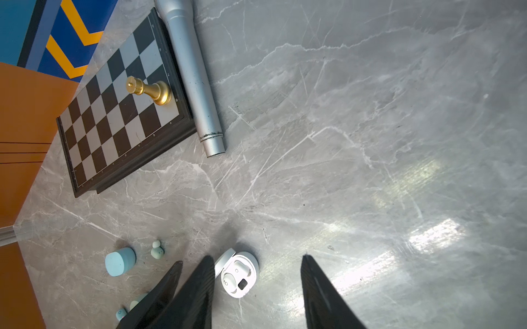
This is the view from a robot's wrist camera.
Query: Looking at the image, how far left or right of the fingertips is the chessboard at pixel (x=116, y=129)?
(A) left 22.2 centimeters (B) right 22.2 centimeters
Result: A
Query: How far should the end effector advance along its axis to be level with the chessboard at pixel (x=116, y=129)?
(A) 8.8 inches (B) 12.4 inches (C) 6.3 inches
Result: A
